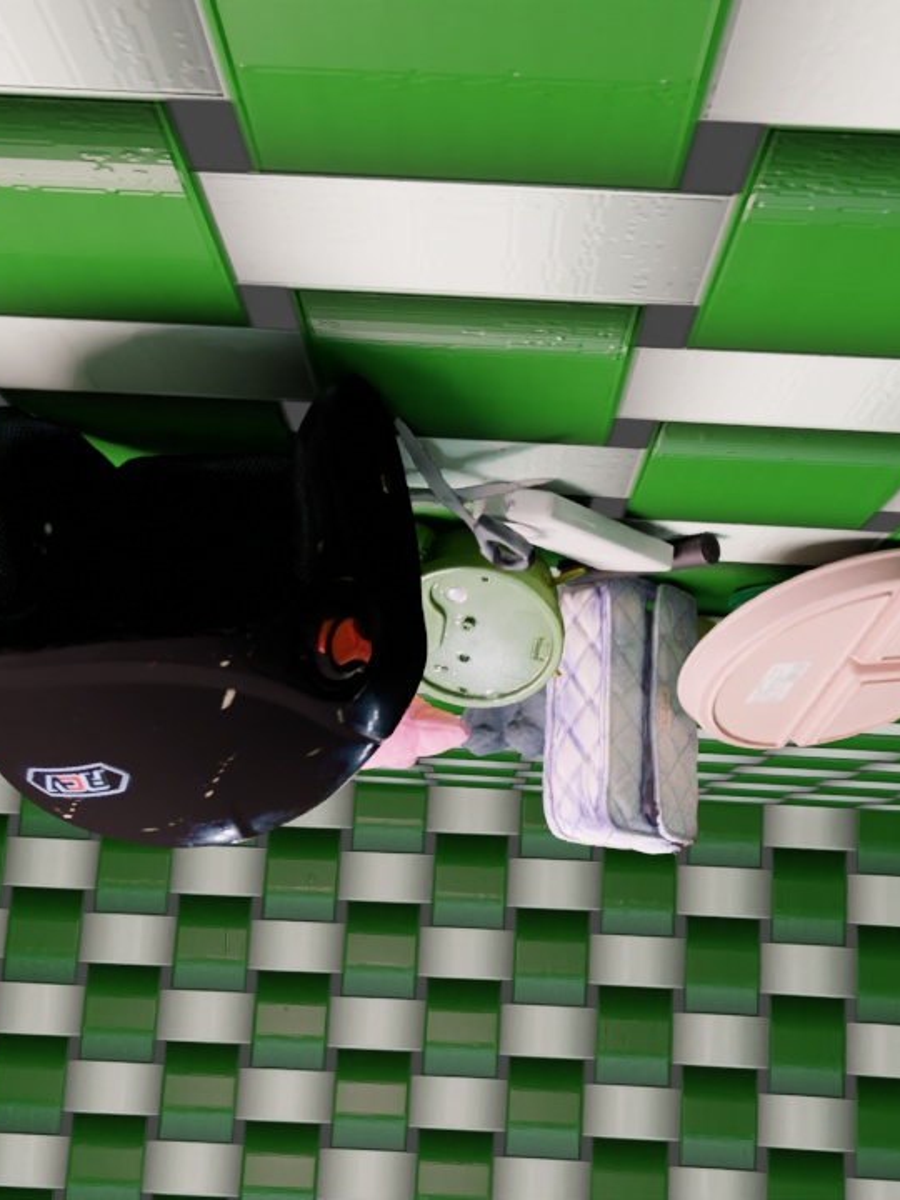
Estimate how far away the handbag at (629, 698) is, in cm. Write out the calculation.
Edge pixels: (620, 578), (618, 849)
Real span ~ 19.6 cm
Span in the image = sqrt((620 - 618)**2 + (849 - 578)**2) = 271 px
Focal length ~ 1530 px
Depth = focal length * real span / span in the image = 1530 * 19.6 / 271 = 110.7 cm
